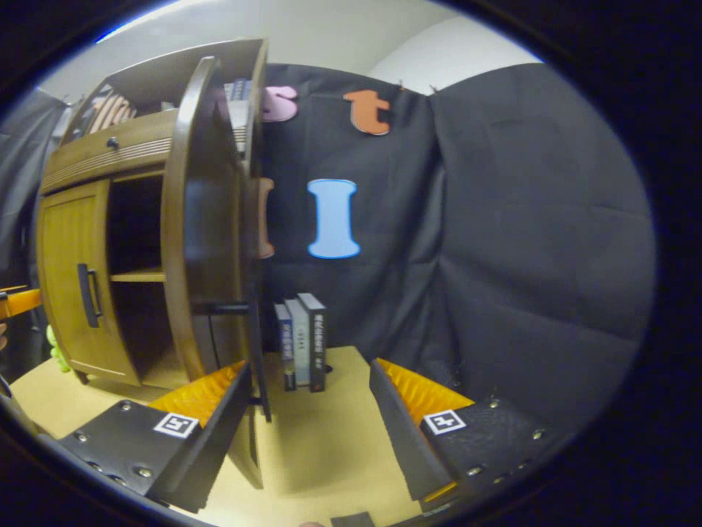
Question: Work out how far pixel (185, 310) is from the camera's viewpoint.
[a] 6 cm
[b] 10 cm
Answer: b

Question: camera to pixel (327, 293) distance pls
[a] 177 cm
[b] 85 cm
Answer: b

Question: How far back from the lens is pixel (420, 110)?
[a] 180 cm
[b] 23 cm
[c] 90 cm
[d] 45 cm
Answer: c

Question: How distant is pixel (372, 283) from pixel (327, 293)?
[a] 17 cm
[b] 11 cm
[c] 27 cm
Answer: a

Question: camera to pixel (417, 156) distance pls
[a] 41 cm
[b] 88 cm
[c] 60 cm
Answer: b

